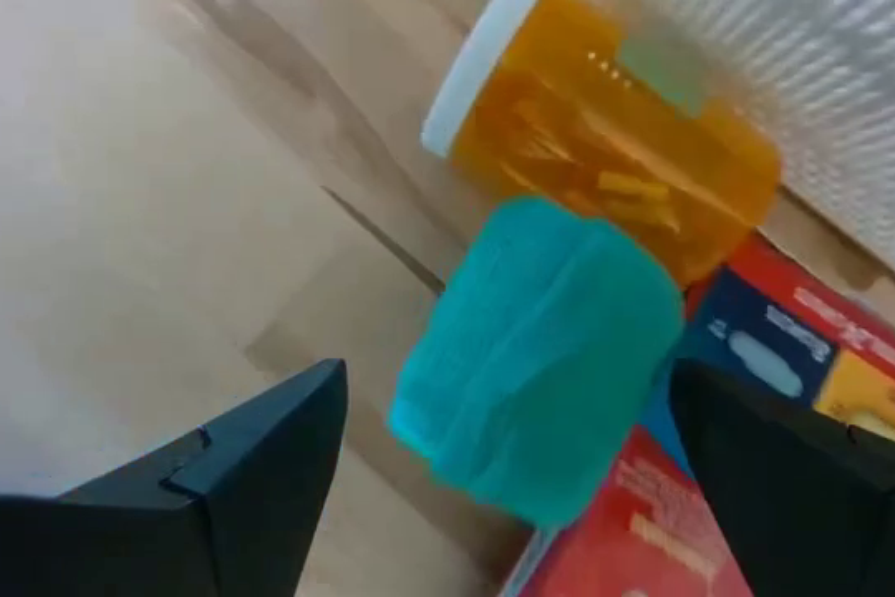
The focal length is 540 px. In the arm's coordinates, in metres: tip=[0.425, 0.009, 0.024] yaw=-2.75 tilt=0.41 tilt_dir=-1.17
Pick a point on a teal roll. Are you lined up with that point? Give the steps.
Teal roll: pixel (537, 359)
Spot straight below the gripper: (525, 388)
Error right in the picture ≈ 0.002 m
Error up in the picture ≈ 0.006 m
Picture right, in the arm's axes = (cos(yaw), sin(yaw)) = (cos(-2.75), sin(-2.75)) = (-0.924, -0.382)
Picture up, in the arm's axes = (-sin(yaw), cos(yaw)) = (0.382, -0.924)
Move = error right × picture right + error up × picture up = 0.002 × (-0.924, -0.382) + 0.006 × (0.382, -0.924) = (0.000, -0.006) m
Target = tip + move = (0.425, 0.009) + (0.000, -0.006) = (0.425, 0.003) m
Length of the move = √(0.000² + (-0.006)²) = 0.006 m
Lined up (within 0.02 m)? 0.006 < 0.02, so yes
